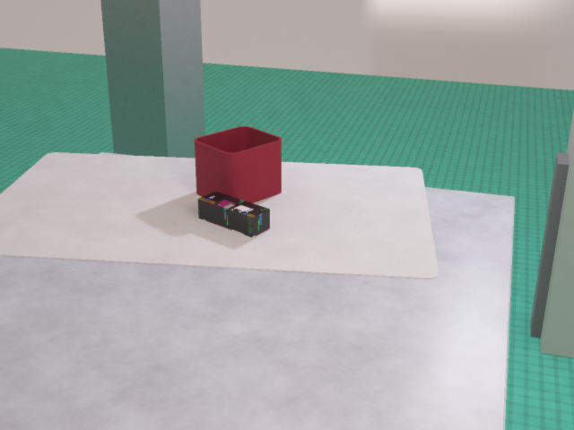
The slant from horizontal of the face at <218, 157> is 90 deg.
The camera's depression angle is 24 deg.
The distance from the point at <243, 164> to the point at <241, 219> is 11.1 cm.
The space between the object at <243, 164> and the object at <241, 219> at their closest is 1.7 cm.
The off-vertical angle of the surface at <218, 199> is 89 deg.
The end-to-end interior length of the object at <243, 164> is 10.6 cm.
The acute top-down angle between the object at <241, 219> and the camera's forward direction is 52 deg.
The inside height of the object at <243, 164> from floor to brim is 8.6 cm.
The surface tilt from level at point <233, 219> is 90 deg.
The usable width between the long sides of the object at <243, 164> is 9.2 cm.
